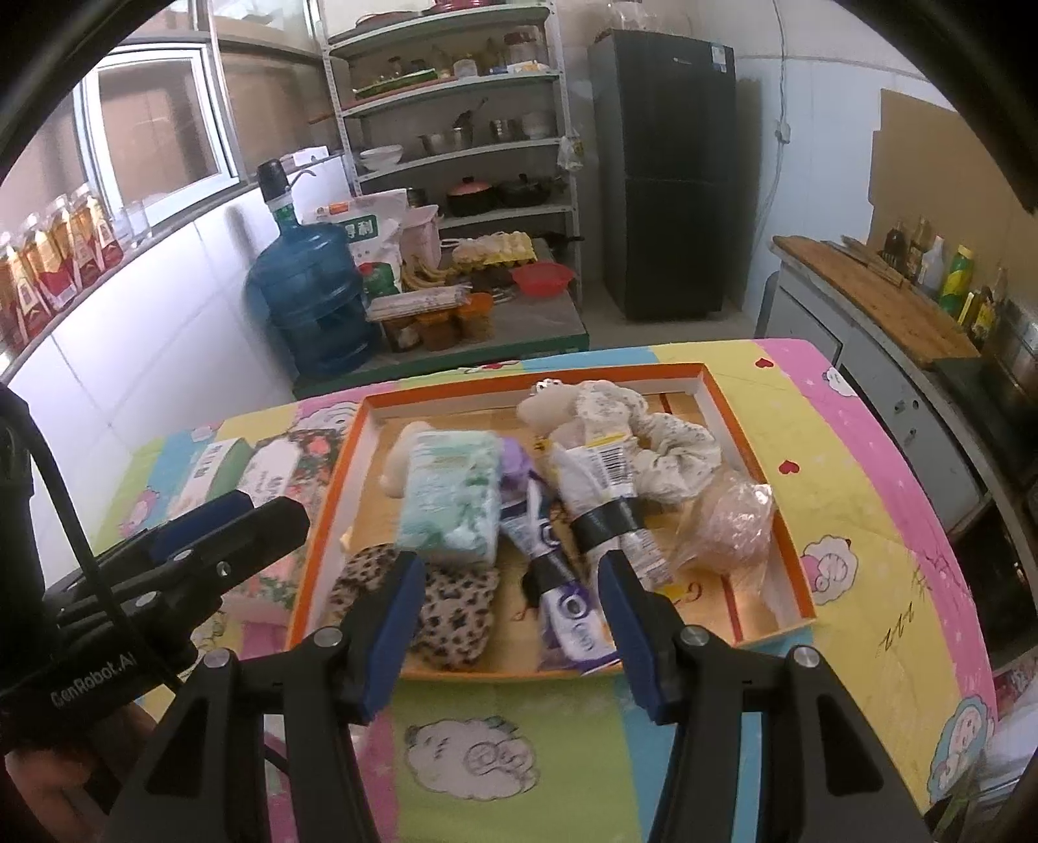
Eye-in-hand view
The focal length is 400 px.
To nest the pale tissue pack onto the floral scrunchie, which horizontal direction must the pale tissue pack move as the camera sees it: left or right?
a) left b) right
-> b
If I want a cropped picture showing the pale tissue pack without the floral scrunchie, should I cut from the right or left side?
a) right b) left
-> a
